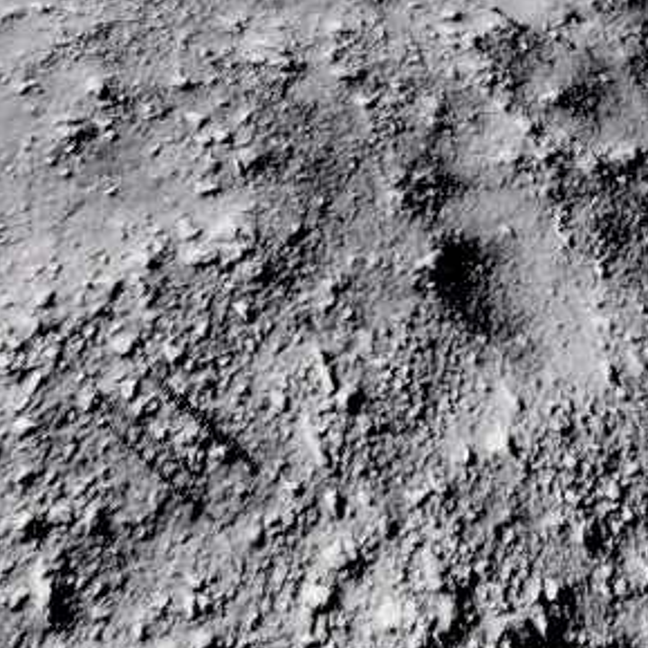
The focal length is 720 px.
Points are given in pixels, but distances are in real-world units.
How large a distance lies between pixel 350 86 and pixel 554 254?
110 cm

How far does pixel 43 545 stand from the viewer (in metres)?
1.74

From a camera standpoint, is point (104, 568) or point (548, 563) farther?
point (548, 563)

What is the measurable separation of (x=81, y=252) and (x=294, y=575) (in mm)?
1161

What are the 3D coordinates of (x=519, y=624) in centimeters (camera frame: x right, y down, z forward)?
(46, 73, 195)

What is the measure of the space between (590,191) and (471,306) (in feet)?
2.94

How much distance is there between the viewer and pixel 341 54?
10.4 feet

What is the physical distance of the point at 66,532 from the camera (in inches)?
69.7

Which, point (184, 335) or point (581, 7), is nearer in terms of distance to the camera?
point (184, 335)

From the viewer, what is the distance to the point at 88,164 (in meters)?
2.44

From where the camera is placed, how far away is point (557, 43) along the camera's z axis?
3641 millimetres

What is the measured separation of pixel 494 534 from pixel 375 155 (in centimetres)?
147

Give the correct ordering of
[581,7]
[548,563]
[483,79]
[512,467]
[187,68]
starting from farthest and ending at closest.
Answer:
1. [581,7]
2. [483,79]
3. [187,68]
4. [512,467]
5. [548,563]

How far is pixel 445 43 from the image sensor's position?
11.2 ft

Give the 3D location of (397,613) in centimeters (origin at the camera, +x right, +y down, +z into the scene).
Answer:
(16, 69, 189)

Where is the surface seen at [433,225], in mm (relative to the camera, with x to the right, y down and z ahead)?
(389, -377, 2696)

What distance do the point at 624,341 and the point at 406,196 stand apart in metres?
0.89

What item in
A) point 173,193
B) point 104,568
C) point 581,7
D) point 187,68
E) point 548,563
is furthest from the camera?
point 581,7

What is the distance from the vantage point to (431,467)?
2.14m

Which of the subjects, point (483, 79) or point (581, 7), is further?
point (581, 7)

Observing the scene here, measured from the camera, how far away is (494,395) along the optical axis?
2.33 m

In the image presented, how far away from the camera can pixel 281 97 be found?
291 cm

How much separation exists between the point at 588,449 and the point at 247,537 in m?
1.07
